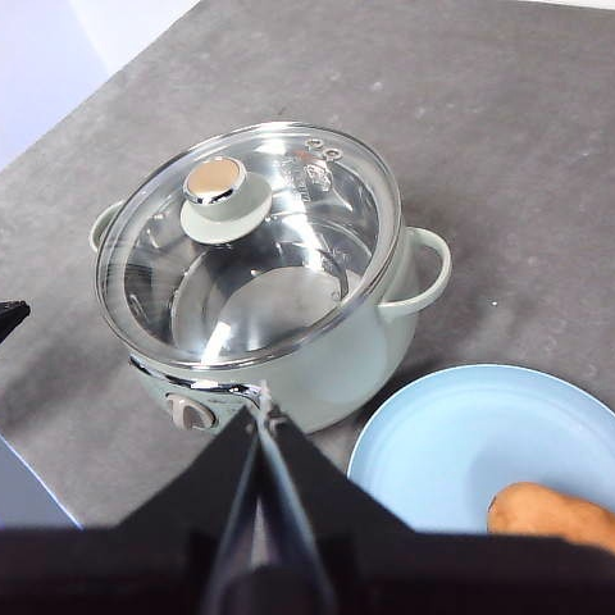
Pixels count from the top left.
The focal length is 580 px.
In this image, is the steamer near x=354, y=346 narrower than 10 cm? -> No.
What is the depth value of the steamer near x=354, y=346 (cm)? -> 39.4
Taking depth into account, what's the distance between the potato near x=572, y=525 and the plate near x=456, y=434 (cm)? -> 10.9
